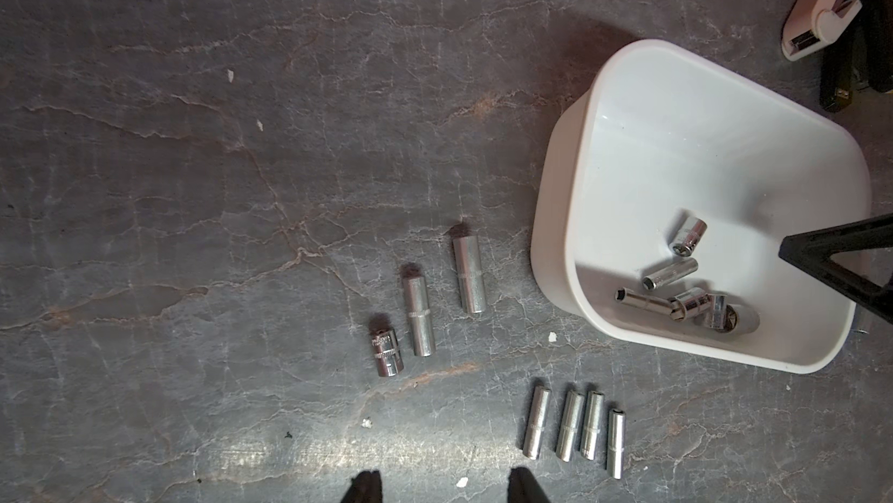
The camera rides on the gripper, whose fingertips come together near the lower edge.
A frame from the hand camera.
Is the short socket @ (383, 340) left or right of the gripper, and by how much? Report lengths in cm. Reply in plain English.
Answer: Approximately 3.6cm left.
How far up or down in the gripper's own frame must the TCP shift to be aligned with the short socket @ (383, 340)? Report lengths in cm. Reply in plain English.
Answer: Move 4.4cm down.
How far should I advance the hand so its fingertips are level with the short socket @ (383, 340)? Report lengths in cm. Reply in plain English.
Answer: Something like 12.2cm.
